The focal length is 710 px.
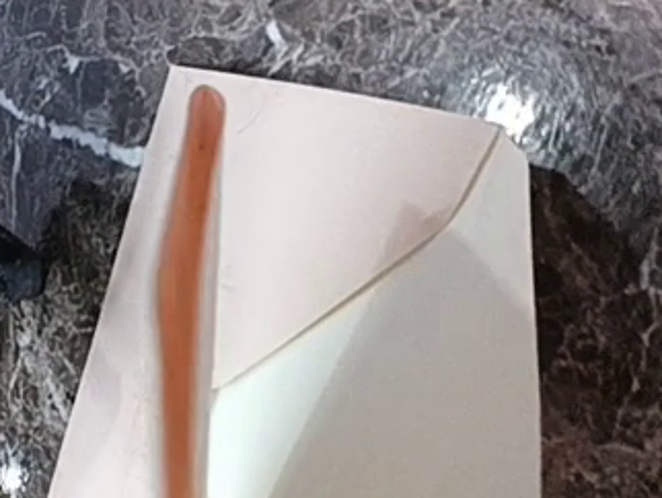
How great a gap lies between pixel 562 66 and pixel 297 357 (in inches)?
3.29

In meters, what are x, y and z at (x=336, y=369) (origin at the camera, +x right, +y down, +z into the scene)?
(0.001, 0.026, 0.151)

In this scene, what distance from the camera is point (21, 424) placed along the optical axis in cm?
22.2

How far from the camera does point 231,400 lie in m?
0.166

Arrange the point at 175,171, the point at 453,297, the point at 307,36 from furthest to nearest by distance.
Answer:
1. the point at 175,171
2. the point at 307,36
3. the point at 453,297

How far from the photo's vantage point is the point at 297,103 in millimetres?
168

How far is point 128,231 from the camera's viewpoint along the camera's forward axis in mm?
199

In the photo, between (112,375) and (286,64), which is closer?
(286,64)

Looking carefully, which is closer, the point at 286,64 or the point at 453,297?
the point at 453,297

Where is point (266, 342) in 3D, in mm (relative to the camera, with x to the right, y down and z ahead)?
(-15, 22, 163)

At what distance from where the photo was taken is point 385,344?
14.5 cm

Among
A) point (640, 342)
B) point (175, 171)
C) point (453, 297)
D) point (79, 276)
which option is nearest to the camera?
point (640, 342)

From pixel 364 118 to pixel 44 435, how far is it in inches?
5.82

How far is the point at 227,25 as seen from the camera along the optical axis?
0.186 metres

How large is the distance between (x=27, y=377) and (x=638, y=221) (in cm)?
19.6

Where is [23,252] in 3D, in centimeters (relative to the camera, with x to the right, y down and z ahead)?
(-9.8, 0.1, 21.1)

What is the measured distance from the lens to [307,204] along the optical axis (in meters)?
0.162

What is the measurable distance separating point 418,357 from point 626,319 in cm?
4.2

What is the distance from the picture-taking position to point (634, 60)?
0.122m

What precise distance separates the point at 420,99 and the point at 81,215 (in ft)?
0.398

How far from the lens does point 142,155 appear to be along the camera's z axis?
200 mm

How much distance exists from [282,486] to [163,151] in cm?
9.9

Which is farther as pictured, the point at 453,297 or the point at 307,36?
the point at 307,36
